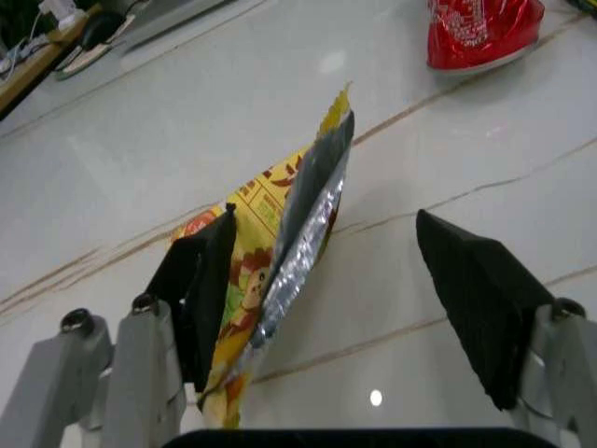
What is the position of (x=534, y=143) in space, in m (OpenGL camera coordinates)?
(0.111, 0.029, -0.140)

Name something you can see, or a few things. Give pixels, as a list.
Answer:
- yellow wrapper (267,253)

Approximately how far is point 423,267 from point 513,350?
0.048 meters

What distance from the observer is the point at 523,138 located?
0.143 m

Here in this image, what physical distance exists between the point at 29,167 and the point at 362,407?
1.612ft

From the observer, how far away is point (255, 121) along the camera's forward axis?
24.3 cm

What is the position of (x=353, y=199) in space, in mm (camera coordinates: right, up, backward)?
(30, 11, -163)

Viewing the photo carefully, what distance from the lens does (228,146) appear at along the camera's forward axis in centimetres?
23.9

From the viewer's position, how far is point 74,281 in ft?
0.725

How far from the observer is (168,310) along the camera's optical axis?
0.084 m

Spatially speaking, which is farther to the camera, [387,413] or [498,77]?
[498,77]

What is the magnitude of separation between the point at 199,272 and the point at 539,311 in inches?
3.81

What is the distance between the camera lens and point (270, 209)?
0.138 m

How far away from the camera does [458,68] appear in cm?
15.7

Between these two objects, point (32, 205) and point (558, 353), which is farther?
point (32, 205)

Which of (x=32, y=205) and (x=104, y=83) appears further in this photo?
(x=104, y=83)

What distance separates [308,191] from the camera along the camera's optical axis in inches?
4.75

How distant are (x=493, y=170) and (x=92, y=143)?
1.322ft
